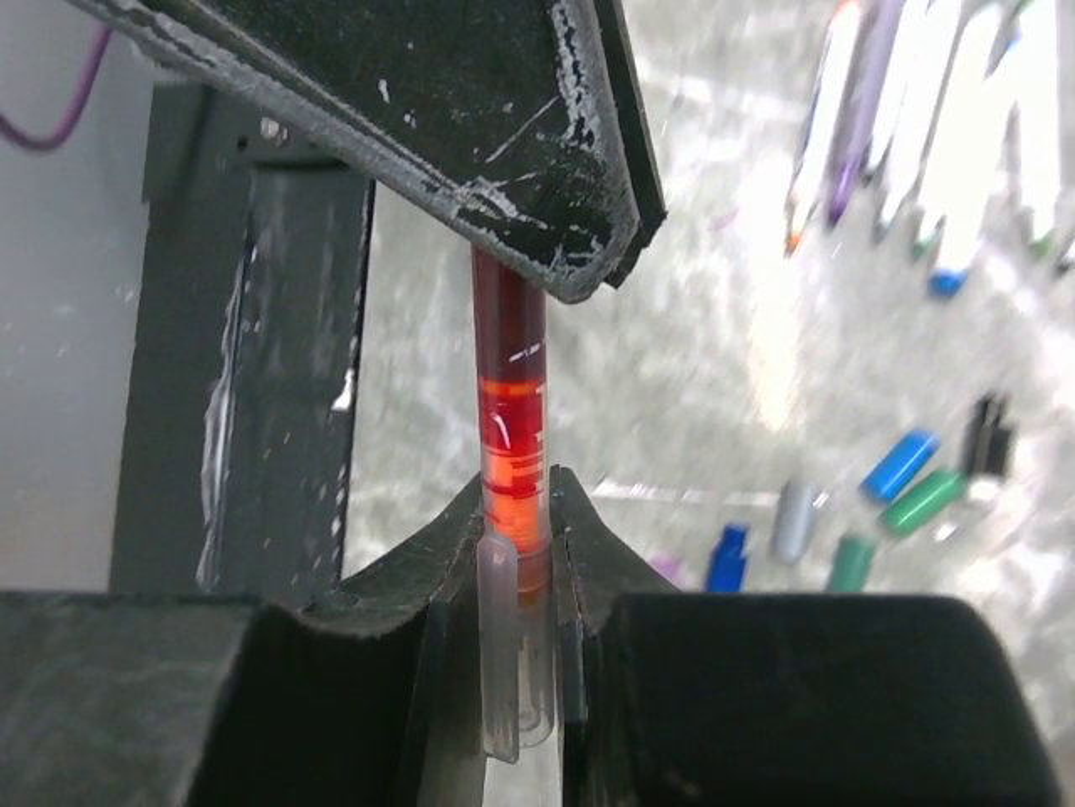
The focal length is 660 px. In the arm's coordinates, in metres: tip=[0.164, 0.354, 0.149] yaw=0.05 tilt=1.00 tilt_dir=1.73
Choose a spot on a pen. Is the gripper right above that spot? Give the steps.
Pen: at (882, 32)
Spot straight below the gripper: (596, 481)
Gap right in the picture ≈ 0.128 m
Gap up in the picture ≈ 0.193 m
Picture right, in the arm's axes = (cos(yaw), sin(yaw)) = (cos(0.05), sin(0.05)) = (0.999, 0.050)
Picture up, in the arm's axes = (-sin(yaw), cos(yaw)) = (-0.050, 0.999)
Move = gap right × picture right + gap up × picture up = 0.128 × (0.999, 0.050) + 0.193 × (-0.050, 0.999) = (0.118, 0.199) m
Target = tip + move = (0.164, 0.354) + (0.118, 0.199) = (0.282, 0.553) m
Length of the move = √(0.118² + 0.199²) = 0.231 m
Lined up (within 0.02 m)? 0.231 ≥ 0.02, so no
